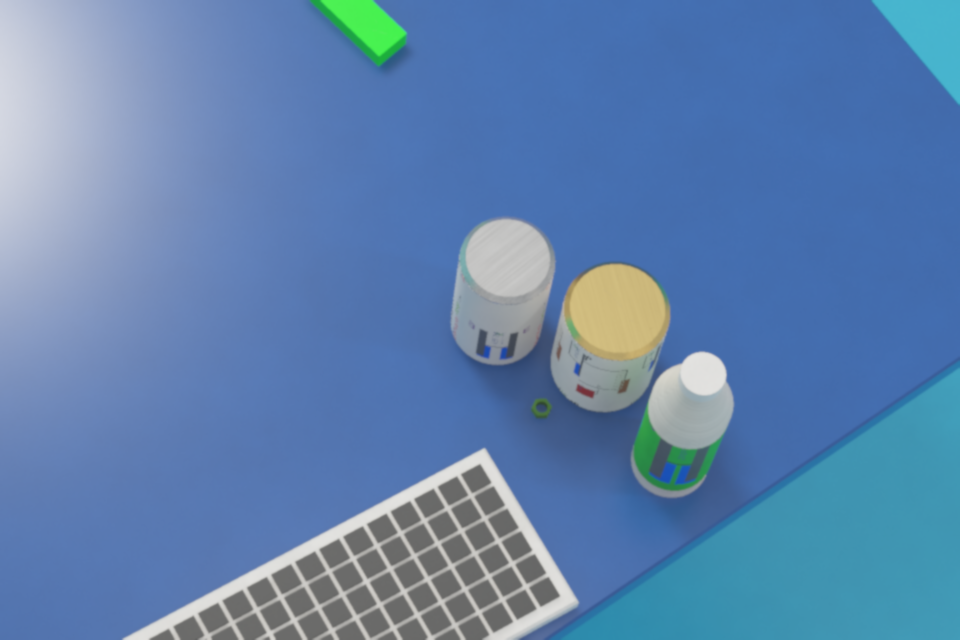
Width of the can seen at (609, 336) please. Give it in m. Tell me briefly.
Something like 0.07 m.
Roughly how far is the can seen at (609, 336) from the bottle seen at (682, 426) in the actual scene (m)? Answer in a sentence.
It's about 0.09 m.
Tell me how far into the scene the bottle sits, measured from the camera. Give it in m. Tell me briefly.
Depth: 1.82 m.
